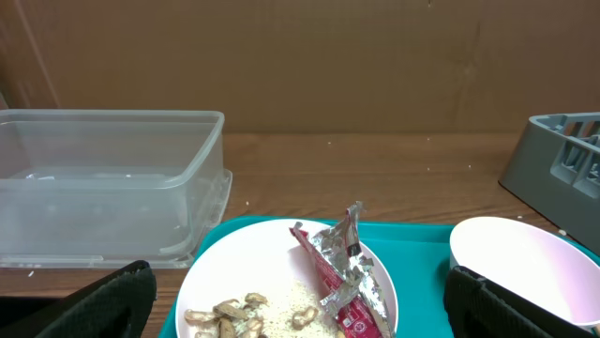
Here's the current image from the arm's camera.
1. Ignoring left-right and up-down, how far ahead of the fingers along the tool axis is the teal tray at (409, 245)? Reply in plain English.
Looks like 7.8in.
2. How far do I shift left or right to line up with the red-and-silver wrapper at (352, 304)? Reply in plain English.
About 1.6in right.
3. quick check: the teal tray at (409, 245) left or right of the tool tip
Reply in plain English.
Right.
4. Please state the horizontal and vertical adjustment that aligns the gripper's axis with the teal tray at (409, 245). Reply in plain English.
It's 4.8in right and 6.1in down in the gripper's frame.
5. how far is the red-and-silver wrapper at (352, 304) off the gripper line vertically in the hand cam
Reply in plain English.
Go 5.0in down.
